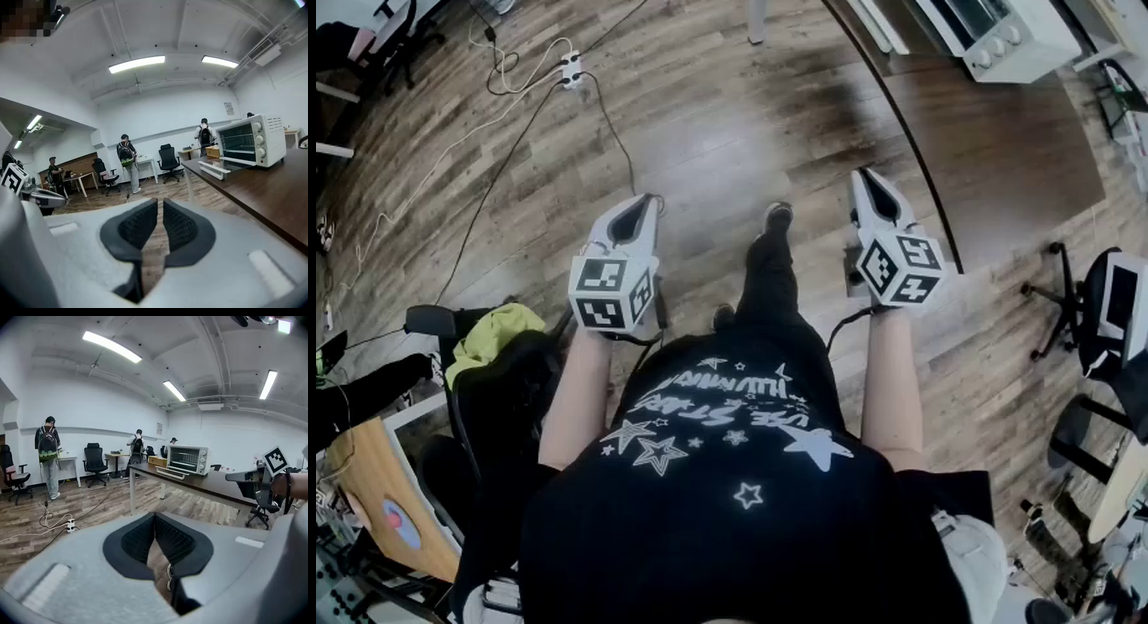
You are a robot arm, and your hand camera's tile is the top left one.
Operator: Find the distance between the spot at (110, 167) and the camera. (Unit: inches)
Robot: 117.5 in
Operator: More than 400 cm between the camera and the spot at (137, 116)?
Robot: no
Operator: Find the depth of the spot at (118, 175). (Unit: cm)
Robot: 275.1 cm
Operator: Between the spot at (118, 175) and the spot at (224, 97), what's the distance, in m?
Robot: 4.894 m
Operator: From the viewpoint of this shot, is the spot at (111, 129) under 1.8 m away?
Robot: no
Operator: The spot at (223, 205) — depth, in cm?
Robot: 94.6 cm
